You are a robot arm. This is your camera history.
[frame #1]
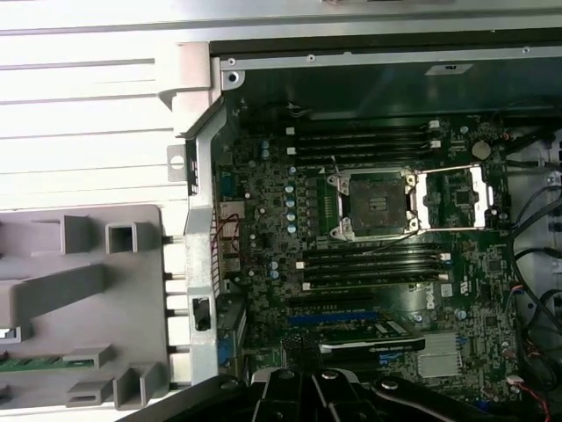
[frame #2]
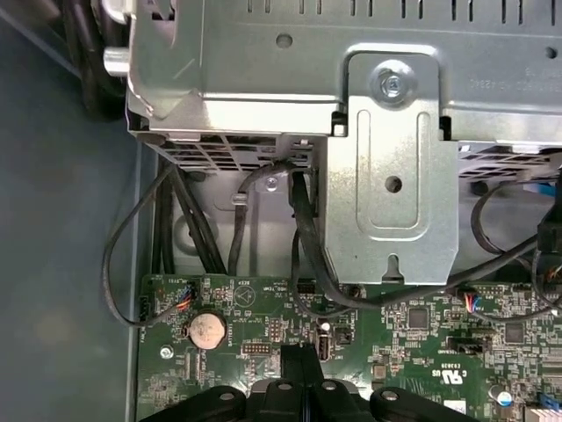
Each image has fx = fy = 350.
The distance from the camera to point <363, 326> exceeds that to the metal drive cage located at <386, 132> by 8 cm.
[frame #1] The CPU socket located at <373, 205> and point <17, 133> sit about 40 cm from each other.
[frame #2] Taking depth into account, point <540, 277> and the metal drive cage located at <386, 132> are 15 cm apart.
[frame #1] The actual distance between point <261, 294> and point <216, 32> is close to 29 cm.
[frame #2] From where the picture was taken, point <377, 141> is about 12 cm away.
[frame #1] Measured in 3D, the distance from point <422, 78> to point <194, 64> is 17 cm.
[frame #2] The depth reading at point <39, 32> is 11 cm.
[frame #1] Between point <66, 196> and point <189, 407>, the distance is 36 cm.
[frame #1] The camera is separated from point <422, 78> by 27 cm.
